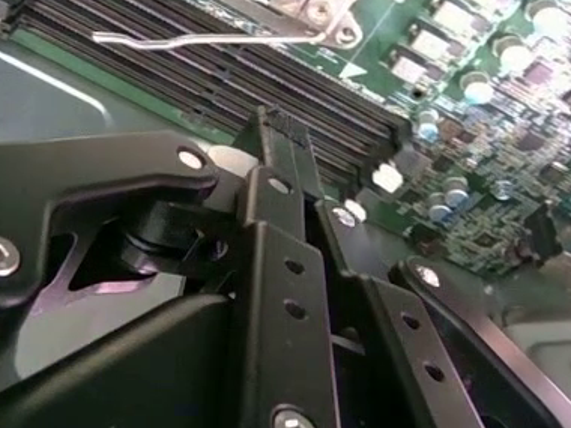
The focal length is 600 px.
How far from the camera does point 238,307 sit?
0.086 m

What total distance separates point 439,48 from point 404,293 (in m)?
0.104

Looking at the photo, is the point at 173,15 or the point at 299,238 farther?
the point at 173,15

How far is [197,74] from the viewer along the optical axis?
0.665ft

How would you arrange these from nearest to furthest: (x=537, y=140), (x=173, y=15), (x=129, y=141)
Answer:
(x=129, y=141) < (x=173, y=15) < (x=537, y=140)

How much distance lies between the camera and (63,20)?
0.191m

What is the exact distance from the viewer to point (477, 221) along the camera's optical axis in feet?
0.785

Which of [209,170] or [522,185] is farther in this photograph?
[522,185]

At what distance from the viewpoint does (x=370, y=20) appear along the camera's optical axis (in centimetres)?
18.7

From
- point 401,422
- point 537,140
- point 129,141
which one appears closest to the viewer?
point 401,422

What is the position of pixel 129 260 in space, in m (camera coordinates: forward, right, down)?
(0.109, -0.029, 0.009)

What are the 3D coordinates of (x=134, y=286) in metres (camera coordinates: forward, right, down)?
(0.110, -0.028, 0.013)

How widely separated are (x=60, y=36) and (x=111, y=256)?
0.395 ft

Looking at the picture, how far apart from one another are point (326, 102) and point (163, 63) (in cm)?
5.8

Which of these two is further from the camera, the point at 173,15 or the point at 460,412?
the point at 173,15

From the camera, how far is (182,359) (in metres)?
0.076

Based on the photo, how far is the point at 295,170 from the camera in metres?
0.138

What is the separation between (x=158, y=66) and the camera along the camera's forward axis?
0.664 feet

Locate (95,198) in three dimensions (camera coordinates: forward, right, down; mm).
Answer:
(92, -30, -2)

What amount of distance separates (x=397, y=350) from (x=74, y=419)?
48 millimetres

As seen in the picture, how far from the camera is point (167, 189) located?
0.105 metres

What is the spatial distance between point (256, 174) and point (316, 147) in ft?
0.317

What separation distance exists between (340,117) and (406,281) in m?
0.100
